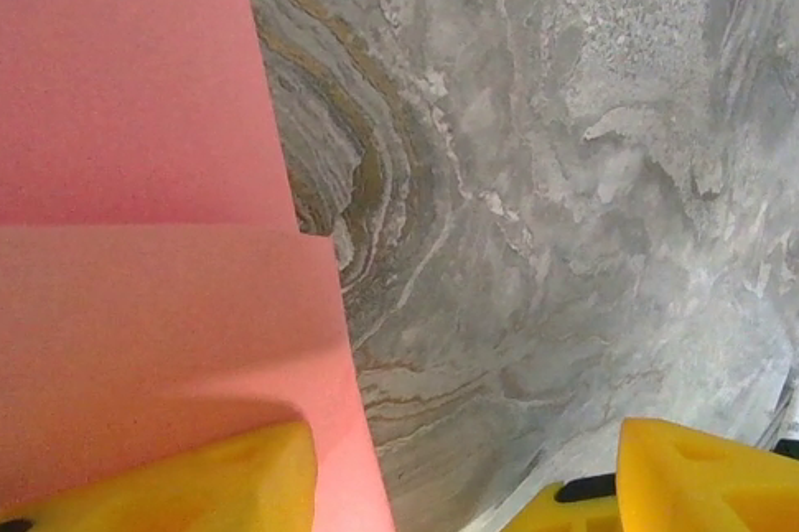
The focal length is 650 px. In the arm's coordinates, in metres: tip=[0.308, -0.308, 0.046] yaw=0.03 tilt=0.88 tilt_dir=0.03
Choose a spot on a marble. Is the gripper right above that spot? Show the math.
Marble: pixel (580, 56)
Where the gripper would land: (355, 387)
Error right in the image ≈ 0.072 m
Error up in the image ≈ 0.042 m
Image right, in the arm's axes = (cos(yaw), sin(yaw)) = (cos(0.03), sin(0.03)) = (1.000, 0.030)
Image up, in the arm's axes = (-sin(yaw), cos(yaw)) = (-0.030, 1.000)
Move = error right * image right + error up * image up = 0.072 * (1.000, 0.030) + 0.042 * (-0.030, 1.000) = (0.071, 0.044) m
New position = tip + move = (0.308, -0.308) + (0.071, 0.044) = (0.379, -0.264) m
Distance to move = sqrt(0.071^2 + 0.044^2) = 0.084 m
Lined up (within 0.02 m)? 0.084 >= 0.02, so no
